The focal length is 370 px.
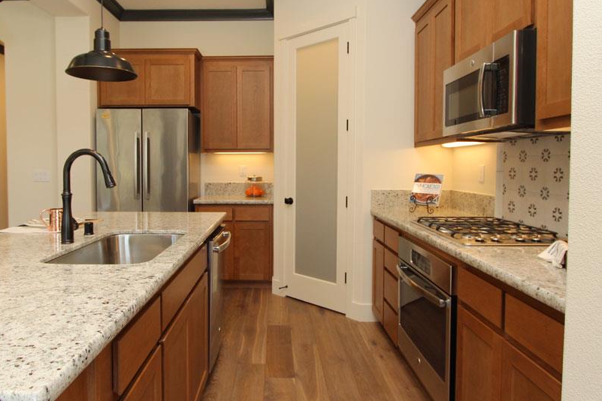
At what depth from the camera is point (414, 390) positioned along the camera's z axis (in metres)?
2.19

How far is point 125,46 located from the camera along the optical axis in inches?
164

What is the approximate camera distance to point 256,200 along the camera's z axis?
3.89 meters

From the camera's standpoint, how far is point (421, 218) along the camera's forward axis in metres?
2.33

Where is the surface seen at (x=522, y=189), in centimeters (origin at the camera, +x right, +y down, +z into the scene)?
(123, -7, 215)

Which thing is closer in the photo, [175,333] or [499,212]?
[175,333]

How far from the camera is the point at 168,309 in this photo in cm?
125

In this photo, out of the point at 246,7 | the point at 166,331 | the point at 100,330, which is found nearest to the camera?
the point at 100,330

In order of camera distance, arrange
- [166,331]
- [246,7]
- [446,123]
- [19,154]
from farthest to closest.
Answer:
1. [246,7]
2. [19,154]
3. [446,123]
4. [166,331]

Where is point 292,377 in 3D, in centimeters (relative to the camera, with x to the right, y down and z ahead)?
(-6, 106, 226)

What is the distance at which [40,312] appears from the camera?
0.77m

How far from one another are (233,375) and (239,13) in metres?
3.82

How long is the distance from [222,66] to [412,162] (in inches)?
92.8

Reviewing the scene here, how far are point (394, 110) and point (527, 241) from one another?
5.32 feet

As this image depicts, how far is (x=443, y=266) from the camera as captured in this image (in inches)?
69.1

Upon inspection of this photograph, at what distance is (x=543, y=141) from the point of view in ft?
6.49

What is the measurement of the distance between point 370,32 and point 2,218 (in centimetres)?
584

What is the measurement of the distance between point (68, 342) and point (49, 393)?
130 mm

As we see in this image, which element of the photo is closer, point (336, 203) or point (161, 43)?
point (336, 203)

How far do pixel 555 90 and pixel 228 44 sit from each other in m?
3.66

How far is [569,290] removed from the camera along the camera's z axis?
839 mm

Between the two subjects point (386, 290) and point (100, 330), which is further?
point (386, 290)

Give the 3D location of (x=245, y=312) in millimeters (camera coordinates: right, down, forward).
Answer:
(-507, 979, 3255)
